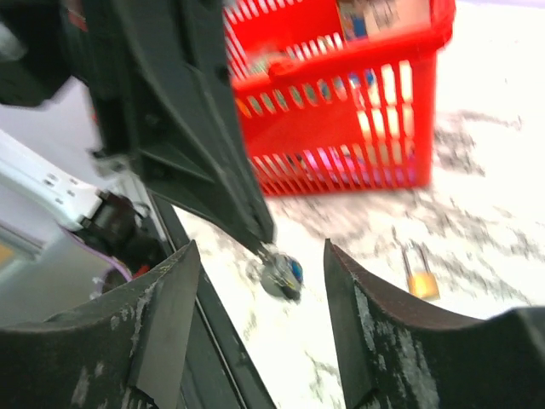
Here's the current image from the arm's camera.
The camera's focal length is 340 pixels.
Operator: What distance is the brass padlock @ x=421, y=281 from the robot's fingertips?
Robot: Close to 28.3cm.
